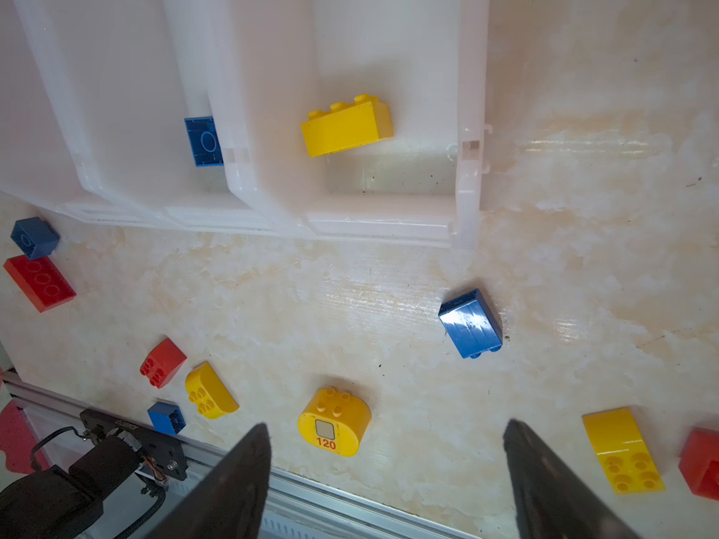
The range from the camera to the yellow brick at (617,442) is 9 in.
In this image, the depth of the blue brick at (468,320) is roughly 9 in.
